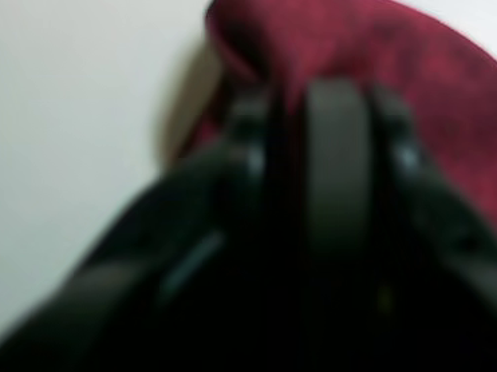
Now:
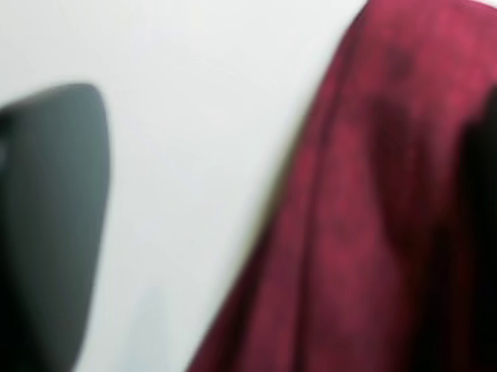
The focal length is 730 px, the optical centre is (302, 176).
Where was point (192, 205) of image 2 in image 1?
[41, 190]
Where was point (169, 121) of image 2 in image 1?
[21, 105]
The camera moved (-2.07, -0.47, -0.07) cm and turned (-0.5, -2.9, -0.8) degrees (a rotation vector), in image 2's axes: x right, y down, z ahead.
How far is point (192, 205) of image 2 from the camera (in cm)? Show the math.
In image 1: (41, 190)
Lens distortion: small
Without the rotation = (41, 190) rotated by (0.5, 2.9, 0.8) degrees = (82, 180)
Shift in x = 82 - 192 = -110 px
Pixels from centre = 82 - 302 = -220 px
Depth = (focal length * move right - pixels from centre * move ahead) / shift = (730 * (-2.07) - (-220) * (-0.07)) / (-110) = (-1511.1 - 15.4) / (-110) = -1526.5 / (-110) = 13.9 cm
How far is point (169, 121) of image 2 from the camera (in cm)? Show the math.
In image 1: (21, 105)
Lens distortion: small
Without the rotation = (21, 105) rotated by (0.5, 2.9, 0.8) degrees = (63, 96)
Shift in x = 63 - 169 = -106 px
Pixels from centre = 63 - 302 = -239 px
Depth = (focal length * move right - pixels from centre * move ahead) / shift = (730 * (-2.07) - (-239) * (-0.07)) / (-106) = (-1511.1 - 16.73) / (-106) = -1527.83 / (-106) = 14.4 cm
